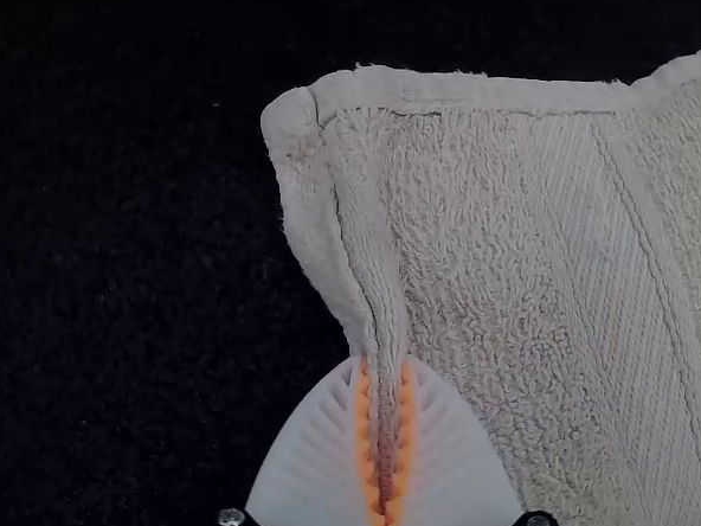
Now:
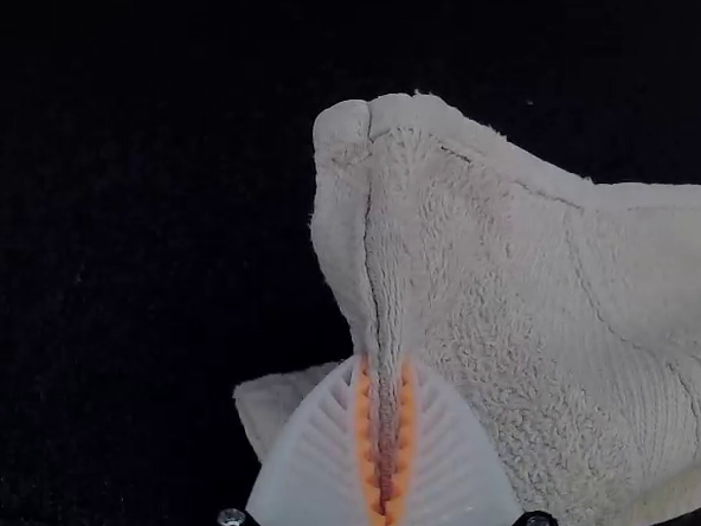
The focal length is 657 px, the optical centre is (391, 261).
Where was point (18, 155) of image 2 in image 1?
out of view
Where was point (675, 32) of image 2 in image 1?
out of view
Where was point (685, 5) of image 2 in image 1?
out of view
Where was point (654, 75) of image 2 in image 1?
out of view
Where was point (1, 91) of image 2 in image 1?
out of view
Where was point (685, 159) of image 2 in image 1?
out of view
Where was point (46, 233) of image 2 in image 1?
out of view
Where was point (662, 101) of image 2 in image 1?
out of view
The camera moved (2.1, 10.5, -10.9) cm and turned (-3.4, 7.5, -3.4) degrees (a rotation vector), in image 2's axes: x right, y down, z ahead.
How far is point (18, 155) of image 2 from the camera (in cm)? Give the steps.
In image 1: out of view, so can't triangulate
Estimated depth ≈ 18.2 cm
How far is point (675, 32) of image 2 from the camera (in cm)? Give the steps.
In image 1: out of view, so can't triangulate
Estimated depth ≈ 28.6 cm
